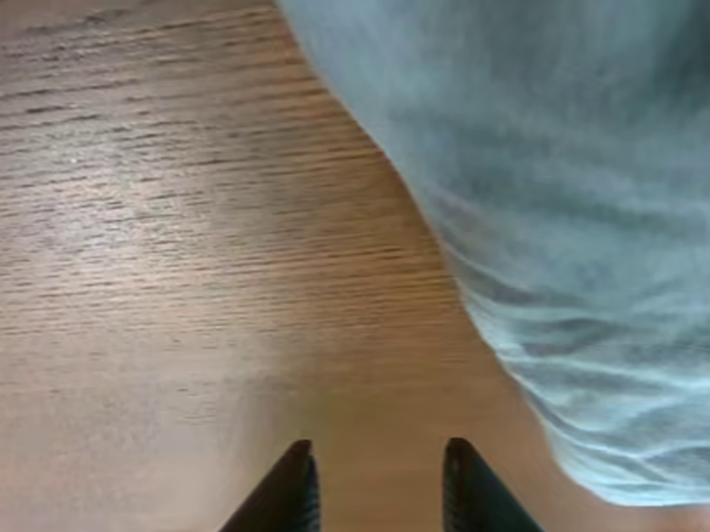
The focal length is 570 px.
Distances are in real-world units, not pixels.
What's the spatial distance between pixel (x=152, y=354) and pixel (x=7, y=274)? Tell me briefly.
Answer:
Going straight from pixel (x=152, y=354) to pixel (x=7, y=274) covers 1.6 in.
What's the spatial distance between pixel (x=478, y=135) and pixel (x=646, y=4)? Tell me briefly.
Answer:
Going straight from pixel (x=478, y=135) to pixel (x=646, y=4) covers 1.2 in.
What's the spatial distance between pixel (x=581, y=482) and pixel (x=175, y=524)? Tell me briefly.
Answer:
Going straight from pixel (x=581, y=482) to pixel (x=175, y=524) covers 7.1 in.
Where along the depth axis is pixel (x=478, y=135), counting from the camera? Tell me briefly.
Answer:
Pixel (x=478, y=135) appears at a camera distance of 3.6 in.
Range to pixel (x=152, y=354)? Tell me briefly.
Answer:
Measured from the camera, pixel (x=152, y=354) is 6.1 in away.
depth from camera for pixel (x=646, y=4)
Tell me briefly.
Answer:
Pixel (x=646, y=4) appears at a camera distance of 2.9 in.
